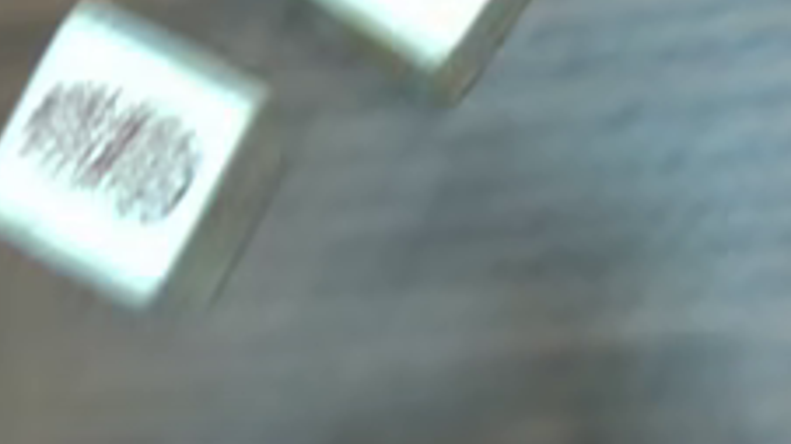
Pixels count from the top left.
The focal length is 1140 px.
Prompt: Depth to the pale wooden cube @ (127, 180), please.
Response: Close to 15 cm.

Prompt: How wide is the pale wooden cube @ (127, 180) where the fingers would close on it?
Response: I'd say 4 cm.

